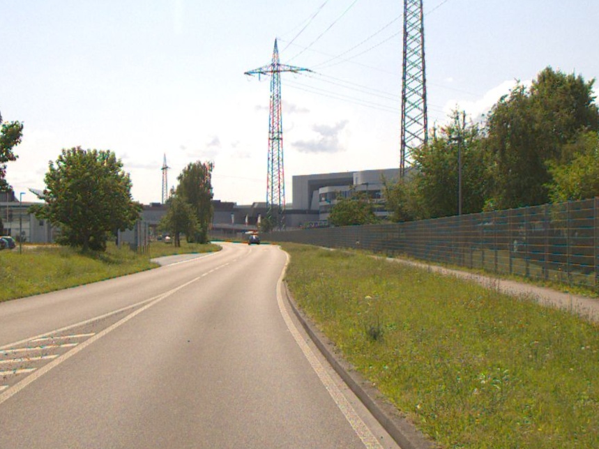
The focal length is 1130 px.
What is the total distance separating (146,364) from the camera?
44.3ft

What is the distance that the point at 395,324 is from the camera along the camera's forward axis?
1669 cm

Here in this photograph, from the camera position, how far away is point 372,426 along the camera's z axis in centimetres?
929

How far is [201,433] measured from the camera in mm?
8795

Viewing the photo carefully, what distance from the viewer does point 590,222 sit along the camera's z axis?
25421 mm

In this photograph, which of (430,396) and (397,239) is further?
(397,239)

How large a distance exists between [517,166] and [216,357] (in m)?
44.6

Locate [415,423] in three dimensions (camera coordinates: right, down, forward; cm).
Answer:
(89, 146, 870)

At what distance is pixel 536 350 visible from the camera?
1225cm

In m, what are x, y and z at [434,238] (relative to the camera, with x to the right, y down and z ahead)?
(6.28, 0.62, 52.84)

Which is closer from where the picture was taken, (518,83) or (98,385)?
(98,385)

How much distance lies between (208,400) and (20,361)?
4.18 m

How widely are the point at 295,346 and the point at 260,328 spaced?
3.19 meters

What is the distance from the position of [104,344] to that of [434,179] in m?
48.5

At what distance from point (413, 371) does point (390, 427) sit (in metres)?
2.04

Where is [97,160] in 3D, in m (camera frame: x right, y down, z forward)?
(-12.06, -3.65, 66.70)

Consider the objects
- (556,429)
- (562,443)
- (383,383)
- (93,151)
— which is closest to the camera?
(562,443)

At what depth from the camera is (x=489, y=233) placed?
38682 mm

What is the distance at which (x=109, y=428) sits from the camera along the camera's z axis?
350 inches

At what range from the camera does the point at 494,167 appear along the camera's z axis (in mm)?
62507

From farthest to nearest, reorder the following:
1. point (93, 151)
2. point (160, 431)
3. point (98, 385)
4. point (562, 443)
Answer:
point (93, 151)
point (98, 385)
point (160, 431)
point (562, 443)

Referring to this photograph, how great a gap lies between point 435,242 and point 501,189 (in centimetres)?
709

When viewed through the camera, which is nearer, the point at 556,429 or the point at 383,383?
the point at 556,429
